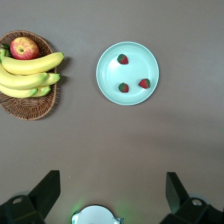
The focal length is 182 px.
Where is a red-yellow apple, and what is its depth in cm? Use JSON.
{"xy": [23, 47], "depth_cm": 51.2}
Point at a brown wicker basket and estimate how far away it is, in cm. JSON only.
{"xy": [30, 111], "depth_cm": 60.9}
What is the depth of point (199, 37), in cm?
57.1
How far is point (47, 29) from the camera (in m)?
0.57
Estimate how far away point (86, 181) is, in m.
0.68
